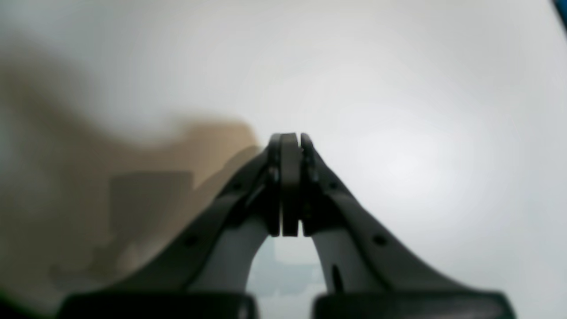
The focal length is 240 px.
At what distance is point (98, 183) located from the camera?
0.150 metres

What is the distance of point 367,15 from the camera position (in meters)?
0.149

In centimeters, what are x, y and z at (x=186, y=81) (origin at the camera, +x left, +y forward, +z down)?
(6.2, 14.6, -4.9)

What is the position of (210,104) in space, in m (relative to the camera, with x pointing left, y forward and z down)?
(0.048, 0.148, -0.035)

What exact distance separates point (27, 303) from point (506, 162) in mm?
339

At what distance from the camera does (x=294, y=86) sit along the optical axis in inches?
5.88

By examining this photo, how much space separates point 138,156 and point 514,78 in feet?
0.825

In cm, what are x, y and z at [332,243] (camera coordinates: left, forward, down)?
(-1.5, 7.9, 2.7)

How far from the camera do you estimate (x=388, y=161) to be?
15.7 cm

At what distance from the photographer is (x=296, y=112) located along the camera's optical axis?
0.494ft

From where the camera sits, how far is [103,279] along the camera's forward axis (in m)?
0.157

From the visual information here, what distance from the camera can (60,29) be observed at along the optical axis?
139 millimetres

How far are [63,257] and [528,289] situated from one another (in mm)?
331

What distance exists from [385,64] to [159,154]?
15.2cm

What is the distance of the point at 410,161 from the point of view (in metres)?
0.158

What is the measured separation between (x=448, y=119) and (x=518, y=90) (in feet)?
0.181

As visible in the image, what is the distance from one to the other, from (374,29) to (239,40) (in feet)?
0.274

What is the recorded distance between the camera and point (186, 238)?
63 mm
